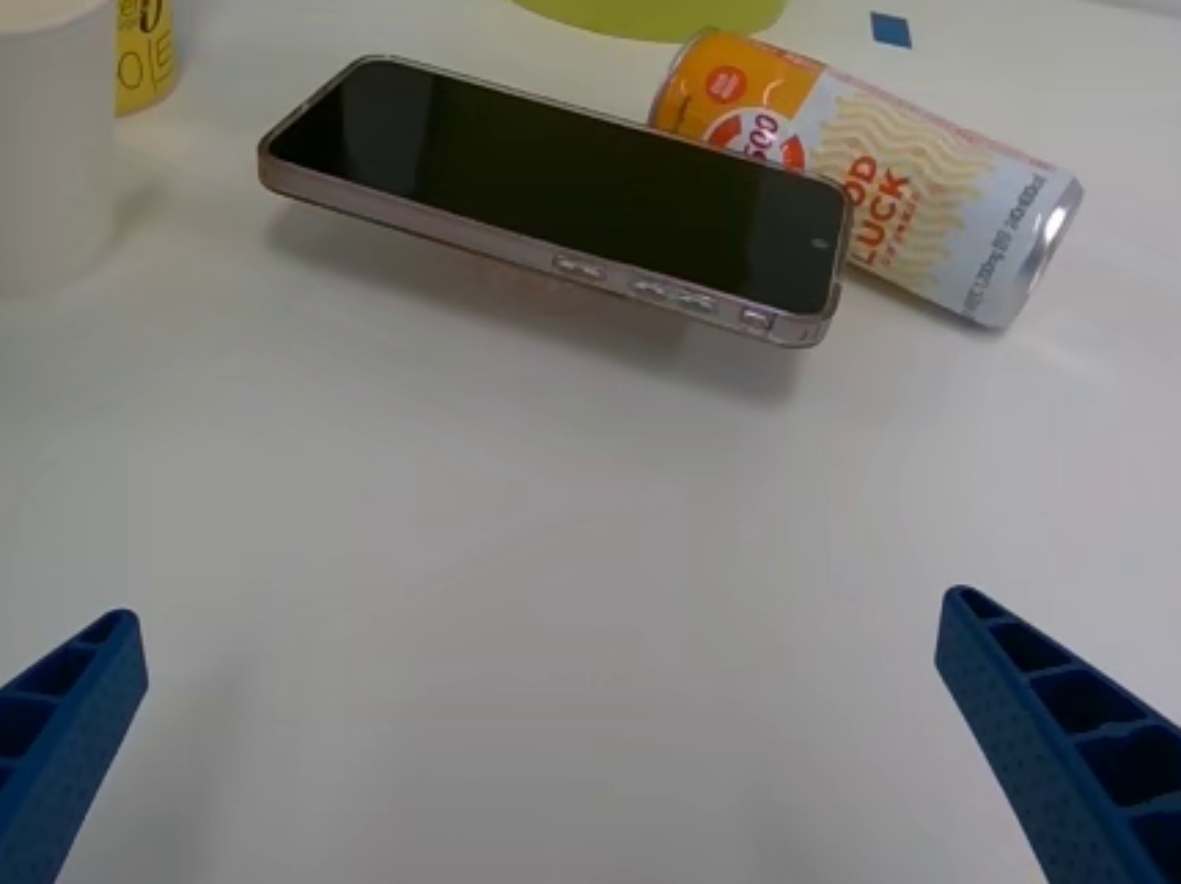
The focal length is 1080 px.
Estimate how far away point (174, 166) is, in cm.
35.1
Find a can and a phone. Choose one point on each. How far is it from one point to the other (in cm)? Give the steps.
Can: at (932, 210), depth ≈ 32.3 cm
Phone: at (764, 251), depth ≈ 29.2 cm
Difference in the image plane ≈ 5.9 cm
Depth difference = 32.3 − 29.2 = 3.1 cm
Total distance = √(difference in the image plane² + depth difference²) = √(5.9² + 3.1²) = 6.7 cm
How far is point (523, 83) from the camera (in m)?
0.432
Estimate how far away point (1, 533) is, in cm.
23.3
